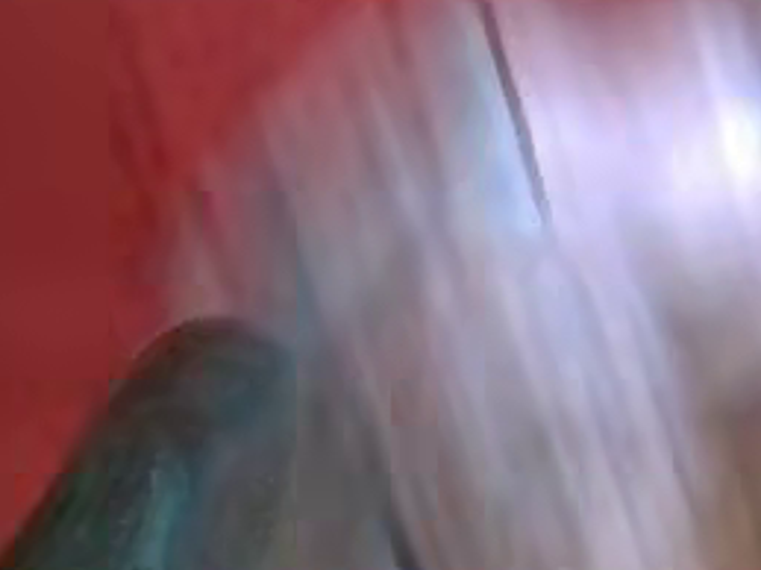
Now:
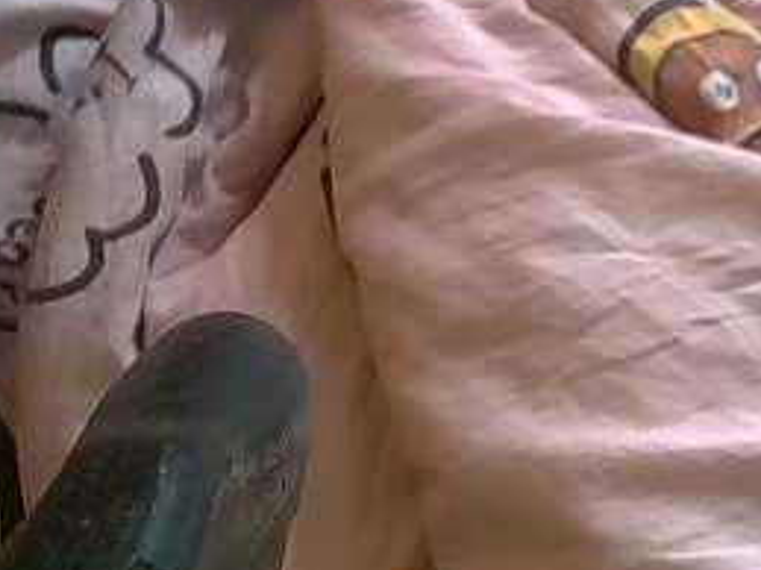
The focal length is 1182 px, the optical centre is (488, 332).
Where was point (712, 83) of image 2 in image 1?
out of view
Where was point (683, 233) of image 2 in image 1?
out of view
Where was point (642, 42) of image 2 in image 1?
out of view
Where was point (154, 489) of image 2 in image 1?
on the gripper
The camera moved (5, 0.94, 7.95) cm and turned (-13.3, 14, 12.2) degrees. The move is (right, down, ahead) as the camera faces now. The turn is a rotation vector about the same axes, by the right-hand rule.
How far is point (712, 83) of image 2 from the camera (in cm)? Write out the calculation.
Match in image 1: out of view, so can't triangulate
Depth by eye ≈ 34.4 cm
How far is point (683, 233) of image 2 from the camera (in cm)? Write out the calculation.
Match in image 1: out of view, so can't triangulate
Depth by eye ≈ 31.5 cm
